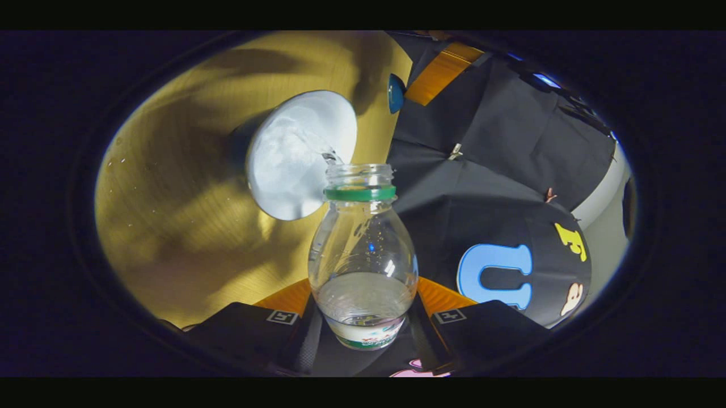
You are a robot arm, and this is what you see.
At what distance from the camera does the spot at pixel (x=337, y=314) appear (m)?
0.091 m
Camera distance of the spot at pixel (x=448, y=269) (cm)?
42.6 cm
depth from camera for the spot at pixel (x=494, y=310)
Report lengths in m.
0.063 m
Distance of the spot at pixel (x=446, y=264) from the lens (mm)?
438 mm
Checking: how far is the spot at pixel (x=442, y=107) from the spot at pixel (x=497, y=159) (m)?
0.354 m
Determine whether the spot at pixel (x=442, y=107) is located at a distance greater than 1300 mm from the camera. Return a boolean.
false
